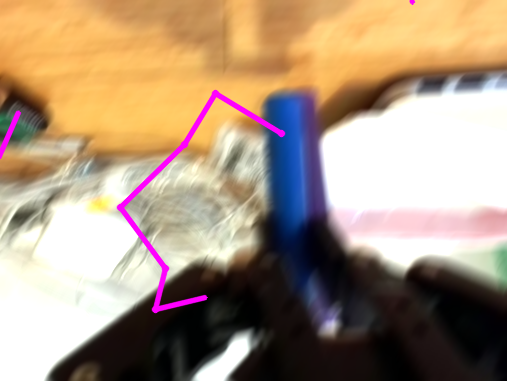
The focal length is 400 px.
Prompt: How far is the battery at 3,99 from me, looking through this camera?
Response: About 17.2 centimeters.

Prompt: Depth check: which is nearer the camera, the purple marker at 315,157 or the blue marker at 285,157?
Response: The blue marker.

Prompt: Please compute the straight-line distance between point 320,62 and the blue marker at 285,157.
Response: About 5.0 centimeters.

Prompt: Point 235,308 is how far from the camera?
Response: About 12.1 centimeters.

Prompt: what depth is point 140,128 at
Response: About 23.9 centimeters.

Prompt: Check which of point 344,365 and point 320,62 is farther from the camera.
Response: Point 320,62.

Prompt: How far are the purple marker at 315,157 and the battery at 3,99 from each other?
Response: About 14.7 centimeters.

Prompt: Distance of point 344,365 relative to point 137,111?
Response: About 17.6 centimeters.

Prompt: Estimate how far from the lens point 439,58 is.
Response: About 19.8 centimeters.

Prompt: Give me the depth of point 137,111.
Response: About 21.8 centimeters.

